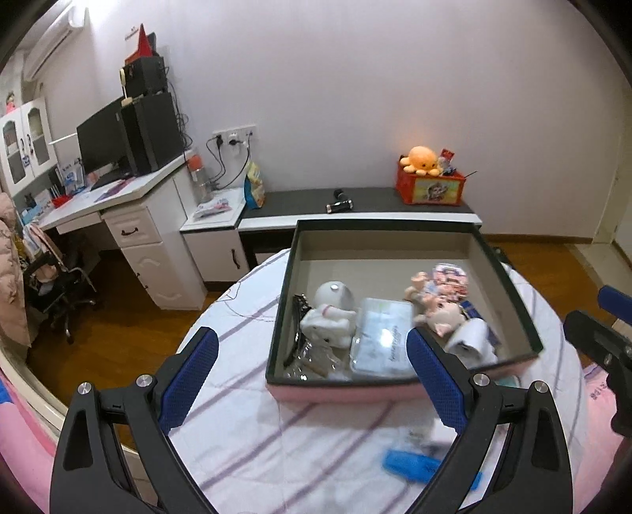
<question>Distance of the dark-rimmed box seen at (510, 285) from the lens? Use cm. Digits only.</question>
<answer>22.3</answer>
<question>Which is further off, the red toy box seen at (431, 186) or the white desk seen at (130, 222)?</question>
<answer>red toy box</answer>
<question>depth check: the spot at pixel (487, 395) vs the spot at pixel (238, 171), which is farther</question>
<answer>spot at pixel (238, 171)</answer>
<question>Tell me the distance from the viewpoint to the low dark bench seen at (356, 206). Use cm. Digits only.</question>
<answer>111.0</answer>
